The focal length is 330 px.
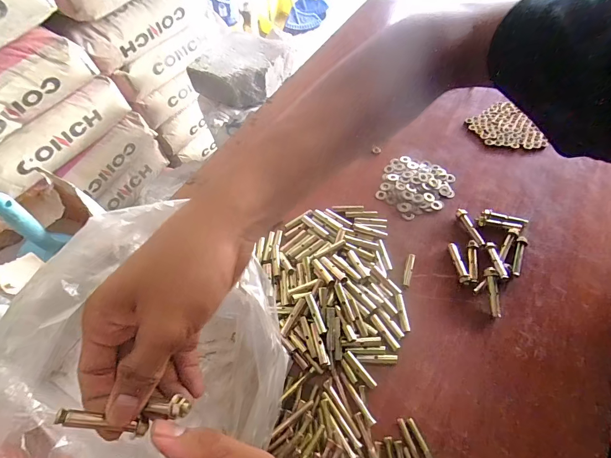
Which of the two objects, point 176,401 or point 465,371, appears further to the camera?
point 465,371

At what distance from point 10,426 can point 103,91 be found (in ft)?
2.87

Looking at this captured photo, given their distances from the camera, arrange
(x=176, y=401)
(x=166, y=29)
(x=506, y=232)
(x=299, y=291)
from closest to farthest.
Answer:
(x=176, y=401), (x=299, y=291), (x=506, y=232), (x=166, y=29)

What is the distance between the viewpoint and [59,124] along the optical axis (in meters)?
0.78

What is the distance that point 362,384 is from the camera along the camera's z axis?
0.29 m

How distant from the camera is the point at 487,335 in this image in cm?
31.3

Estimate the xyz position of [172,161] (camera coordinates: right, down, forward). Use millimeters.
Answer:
(-465, -237, 1163)

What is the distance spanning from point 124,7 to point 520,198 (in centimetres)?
100.5

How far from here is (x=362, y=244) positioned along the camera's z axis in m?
0.36

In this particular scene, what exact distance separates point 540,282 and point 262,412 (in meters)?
0.30

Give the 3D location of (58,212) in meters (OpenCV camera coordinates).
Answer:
(-0.407, -0.028, 0.549)

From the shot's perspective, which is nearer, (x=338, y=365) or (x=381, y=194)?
(x=338, y=365)

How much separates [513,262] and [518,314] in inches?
2.07

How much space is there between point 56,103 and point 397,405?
3.023 feet

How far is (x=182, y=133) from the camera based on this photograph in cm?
114.8

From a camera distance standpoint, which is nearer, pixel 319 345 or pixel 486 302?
pixel 319 345

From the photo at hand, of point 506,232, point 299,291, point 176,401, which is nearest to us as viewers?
point 176,401

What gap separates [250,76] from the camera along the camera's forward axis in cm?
80.2

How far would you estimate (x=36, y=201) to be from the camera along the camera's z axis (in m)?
0.55

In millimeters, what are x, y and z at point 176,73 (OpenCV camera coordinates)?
(-397, -481, 1027)

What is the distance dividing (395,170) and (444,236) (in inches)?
4.14

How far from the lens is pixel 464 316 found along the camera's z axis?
324mm

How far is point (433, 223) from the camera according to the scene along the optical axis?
38.4 centimetres
